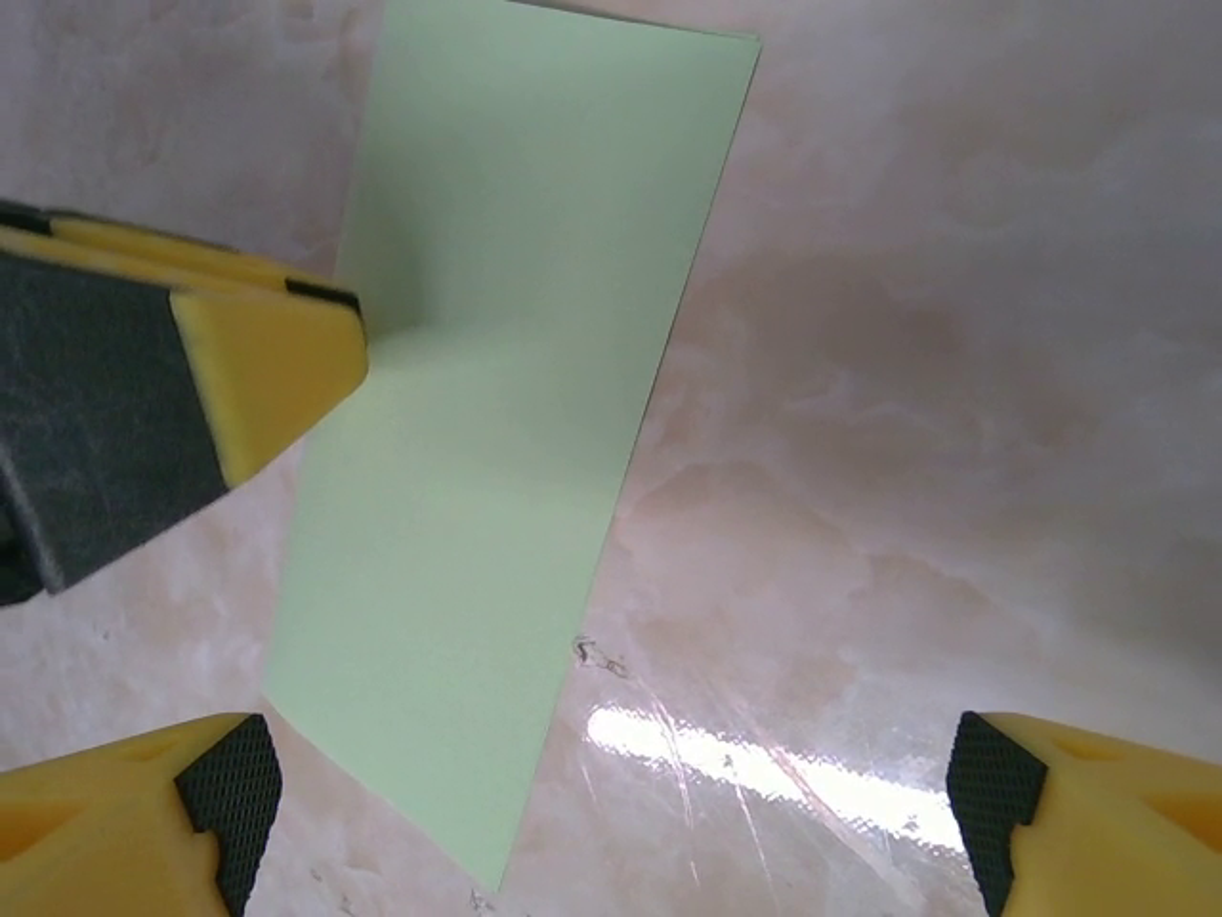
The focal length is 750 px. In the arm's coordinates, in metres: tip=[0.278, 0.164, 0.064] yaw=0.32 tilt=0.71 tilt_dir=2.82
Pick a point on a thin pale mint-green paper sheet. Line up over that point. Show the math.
Thin pale mint-green paper sheet: pixel (541, 157)
Where the gripper would land: (781, 646)
Offset right in the picture ≈ -0.054 m
Offset up in the picture ≈ 0.099 m
Picture right, in the arm's axes = (cos(yaw), sin(yaw)) = (cos(0.32), sin(0.32)) = (0.949, 0.315)
Picture up, in the arm's axes = (-sin(yaw), cos(yaw)) = (-0.315, 0.949)
Move = offset right * picture right + offset up * picture up = -0.054 * (0.949, 0.315) + 0.099 * (-0.315, 0.949) = (-0.082, 0.077) m
New position = tip + move = (0.278, 0.164) + (-0.082, 0.077) = (0.196, 0.241) m
Length of the move = sqrt((-0.082)^2 + 0.077^2) = 0.112 m
Lined up before the move (within 0.02 m)? 0.112 >= 0.02, so no
